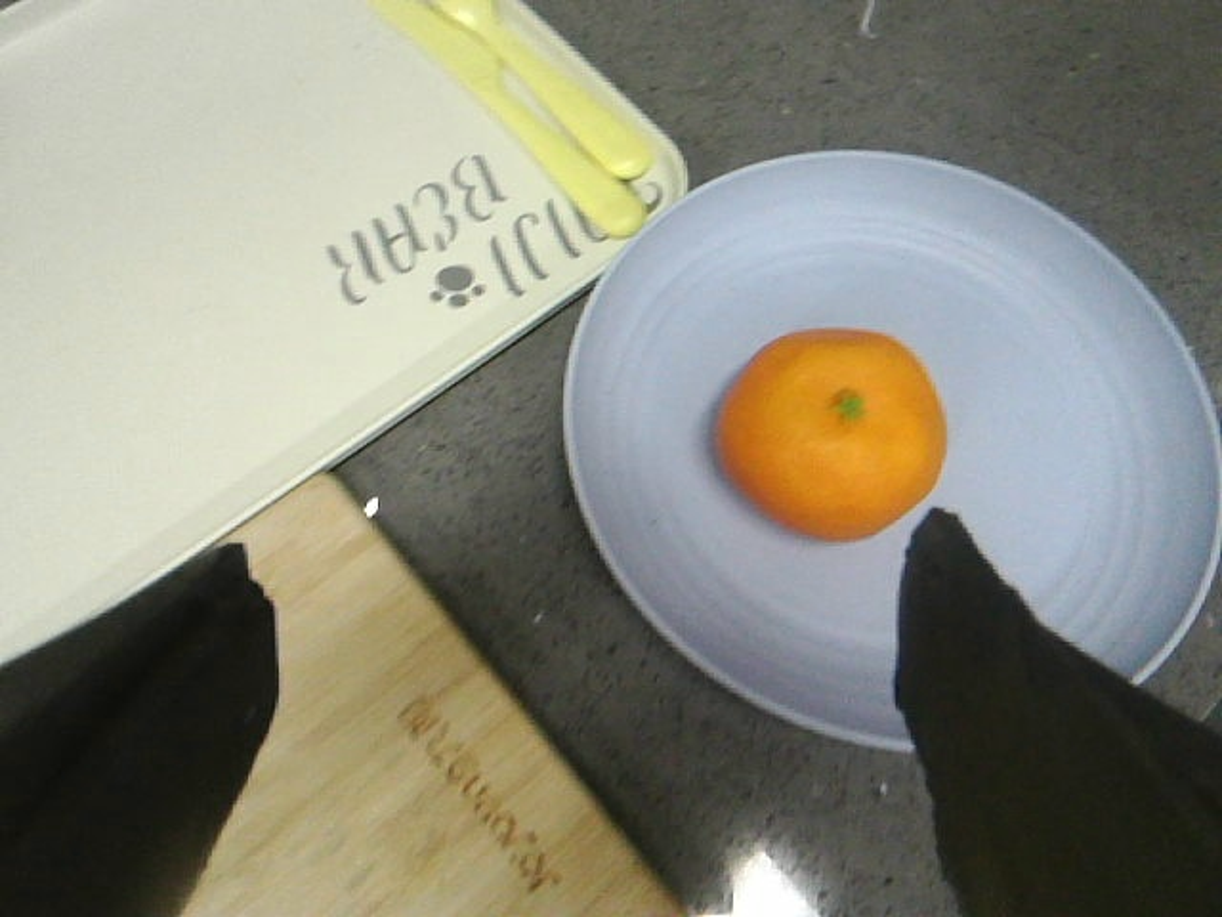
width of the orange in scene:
6.9 cm
